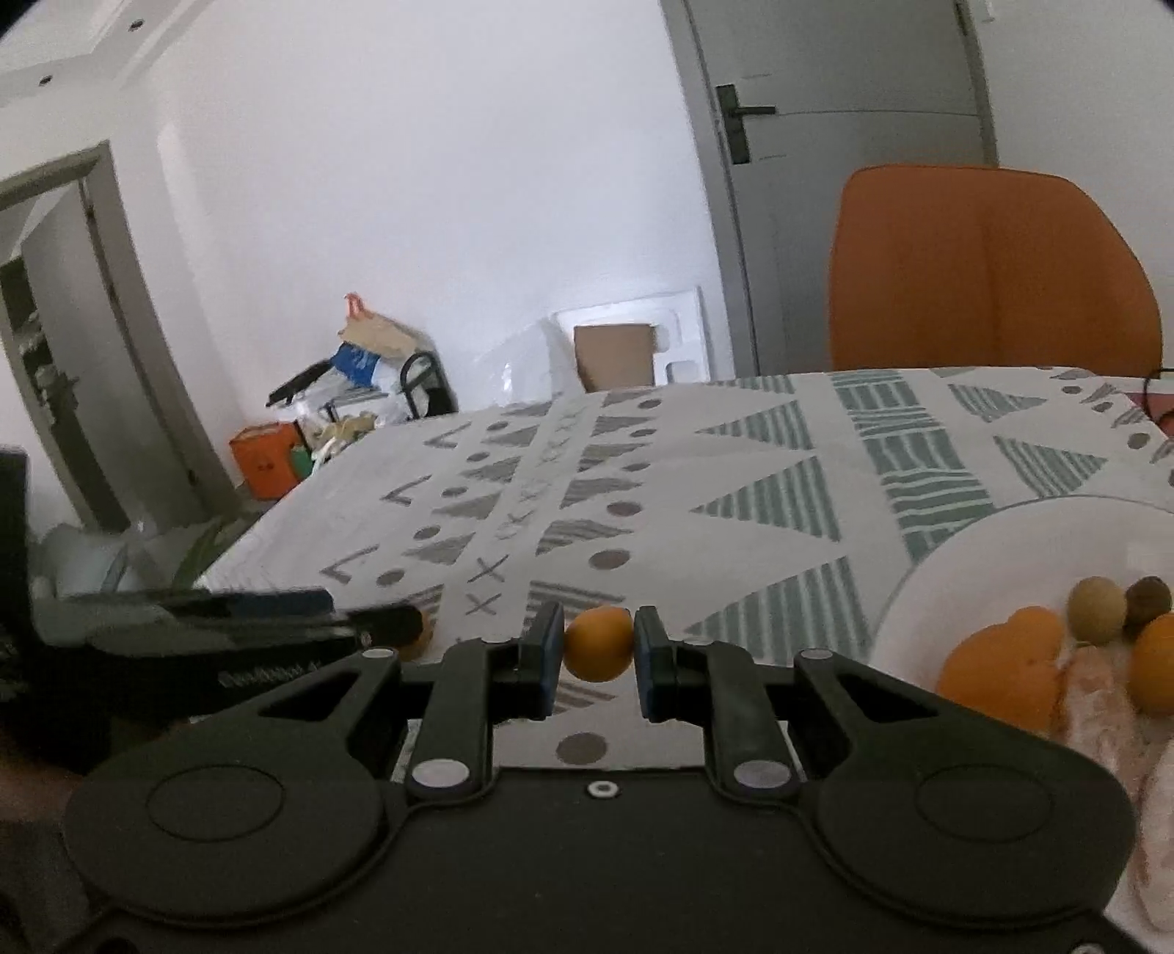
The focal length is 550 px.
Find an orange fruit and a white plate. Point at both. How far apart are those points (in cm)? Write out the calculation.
Orange fruit: pixel (596, 643), depth ≈ 11.9 cm
White plate: pixel (1025, 555), depth ≈ 16.1 cm
Offset across the image ≈ 16.2 cm
Depth offset = 16.1 − 11.9 = 4.2 cm
Straight-line distance = √(offset across the image² + depth offset²) = √(16.2² + 4.2²) = 16.7 cm
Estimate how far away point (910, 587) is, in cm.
15.8
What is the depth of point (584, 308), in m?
1.623
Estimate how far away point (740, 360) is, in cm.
158.7
